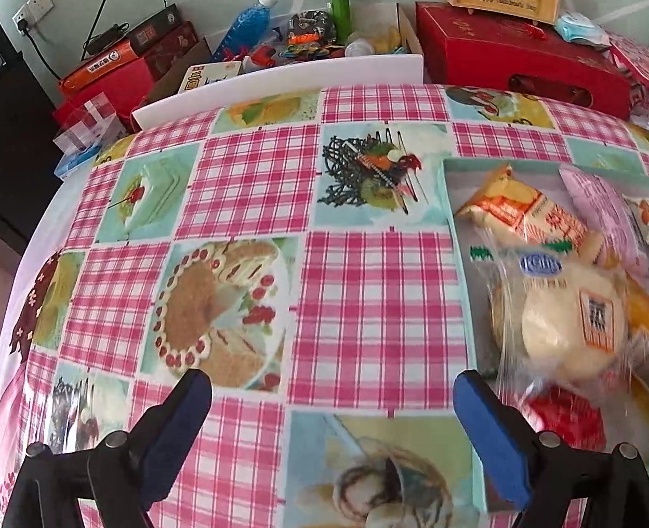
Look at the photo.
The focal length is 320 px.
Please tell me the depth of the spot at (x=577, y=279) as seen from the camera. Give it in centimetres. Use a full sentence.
The distance between the lens and the spot at (x=577, y=279) is 11cm.
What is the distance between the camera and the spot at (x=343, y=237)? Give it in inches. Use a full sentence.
The spot at (x=343, y=237) lies at roughly 9in from the camera.
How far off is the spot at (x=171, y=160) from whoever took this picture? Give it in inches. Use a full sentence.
Along the camera's viewing axis, the spot at (x=171, y=160) is 12in out.
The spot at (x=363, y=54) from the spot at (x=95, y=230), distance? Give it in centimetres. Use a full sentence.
Taking depth into account, the spot at (x=363, y=54) and the spot at (x=95, y=230) are 40cm apart.
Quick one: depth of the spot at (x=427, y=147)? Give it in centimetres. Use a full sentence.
The depth of the spot at (x=427, y=147) is 26cm.
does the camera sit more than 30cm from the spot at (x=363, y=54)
yes
